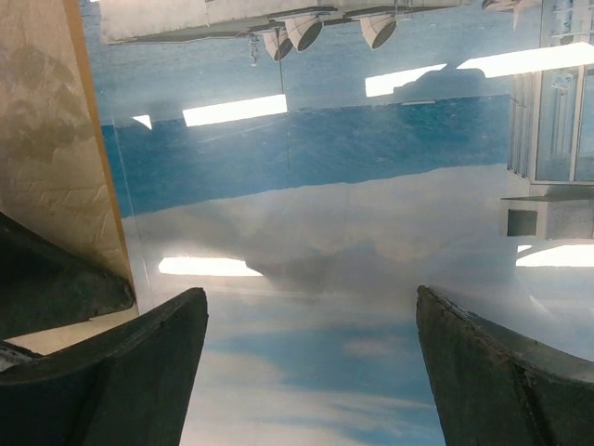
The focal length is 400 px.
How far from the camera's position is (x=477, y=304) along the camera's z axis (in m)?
0.14

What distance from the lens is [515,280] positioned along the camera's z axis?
0.455 ft

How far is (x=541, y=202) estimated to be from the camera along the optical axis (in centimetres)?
13.0

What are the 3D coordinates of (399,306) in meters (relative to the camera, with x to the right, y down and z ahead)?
(0.040, 0.033, 0.156)

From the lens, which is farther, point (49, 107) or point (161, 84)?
point (49, 107)

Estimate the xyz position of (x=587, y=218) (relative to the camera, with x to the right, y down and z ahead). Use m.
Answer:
(0.095, -0.001, 0.126)

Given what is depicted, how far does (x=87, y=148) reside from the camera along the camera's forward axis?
0.613ft

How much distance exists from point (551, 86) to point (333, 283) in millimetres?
101

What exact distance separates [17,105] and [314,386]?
18.9 centimetres

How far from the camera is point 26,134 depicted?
0.20 metres

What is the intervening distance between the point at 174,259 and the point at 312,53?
0.349 feet

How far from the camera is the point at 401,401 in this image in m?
0.17

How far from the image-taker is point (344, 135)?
0.477 ft

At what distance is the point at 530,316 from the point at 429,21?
10.7 cm

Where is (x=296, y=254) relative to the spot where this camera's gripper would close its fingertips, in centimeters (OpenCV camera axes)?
(-0.5, -1.6, 1.6)

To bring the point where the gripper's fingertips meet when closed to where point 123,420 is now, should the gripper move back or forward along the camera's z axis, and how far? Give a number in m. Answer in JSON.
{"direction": "back", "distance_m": 0.063}

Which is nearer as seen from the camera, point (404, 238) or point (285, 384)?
point (404, 238)

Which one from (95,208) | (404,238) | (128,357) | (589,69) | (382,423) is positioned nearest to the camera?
(128,357)

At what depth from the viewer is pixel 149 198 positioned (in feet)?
0.59

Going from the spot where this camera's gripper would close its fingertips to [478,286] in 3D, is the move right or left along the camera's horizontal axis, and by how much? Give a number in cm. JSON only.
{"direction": "right", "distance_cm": 6.1}

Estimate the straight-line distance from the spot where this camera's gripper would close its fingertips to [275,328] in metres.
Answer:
0.04

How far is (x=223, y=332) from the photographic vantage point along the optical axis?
0.612ft

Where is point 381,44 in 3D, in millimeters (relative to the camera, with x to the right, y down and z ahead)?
(28, -60, 134)

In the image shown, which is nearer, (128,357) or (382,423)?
(128,357)

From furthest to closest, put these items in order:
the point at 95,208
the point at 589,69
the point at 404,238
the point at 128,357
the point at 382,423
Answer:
1. the point at 95,208
2. the point at 382,423
3. the point at 404,238
4. the point at 589,69
5. the point at 128,357
